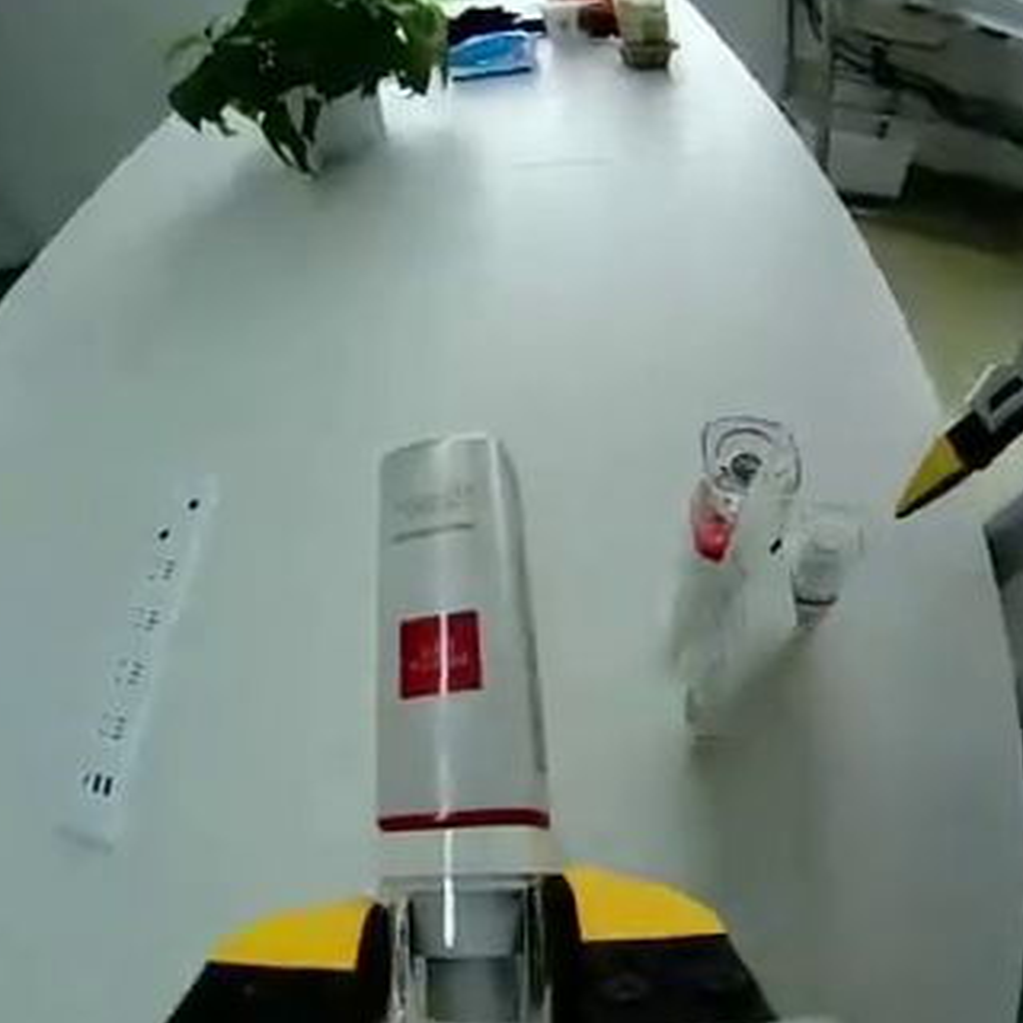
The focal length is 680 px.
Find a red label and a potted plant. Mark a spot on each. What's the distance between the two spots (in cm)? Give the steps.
Red label: at (442, 640), depth: about 11.9 cm
Potted plant: at (327, 30), depth: about 59.4 cm
Difference across the image: about 65.7 cm
Depth difference = 59.4 - 11.9 = 47.5 cm
Total distance = sqrt(difference across the image^2 + depth difference^2) = sqrt(65.7^2 + 47.5^2) = 81.1 cm
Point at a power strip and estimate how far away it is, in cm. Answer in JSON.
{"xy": [107, 749], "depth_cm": 42.3}
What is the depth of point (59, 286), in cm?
83.2
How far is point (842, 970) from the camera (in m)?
0.25
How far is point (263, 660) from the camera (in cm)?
43.0
